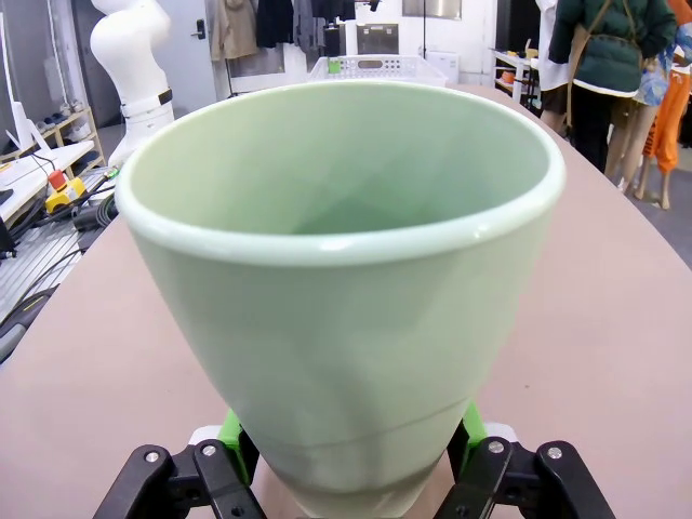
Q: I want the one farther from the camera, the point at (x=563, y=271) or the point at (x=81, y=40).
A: The point at (x=81, y=40).
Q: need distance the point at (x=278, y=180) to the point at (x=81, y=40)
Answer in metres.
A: 5.51 m.
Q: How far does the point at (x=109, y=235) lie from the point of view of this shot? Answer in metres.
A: 0.36 m.
